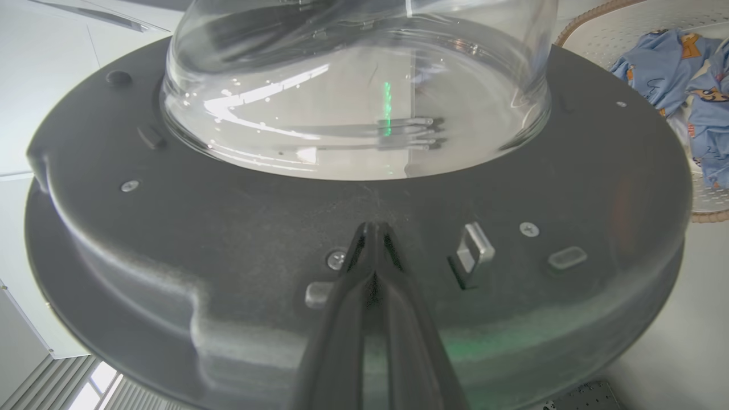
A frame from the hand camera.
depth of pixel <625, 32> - 30.9 centimeters
